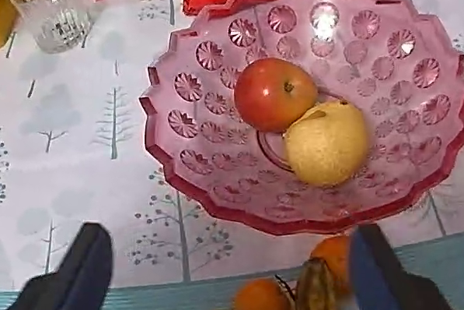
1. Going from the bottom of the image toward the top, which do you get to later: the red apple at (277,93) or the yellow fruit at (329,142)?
the red apple
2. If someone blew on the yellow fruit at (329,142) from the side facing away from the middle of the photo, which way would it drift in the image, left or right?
left
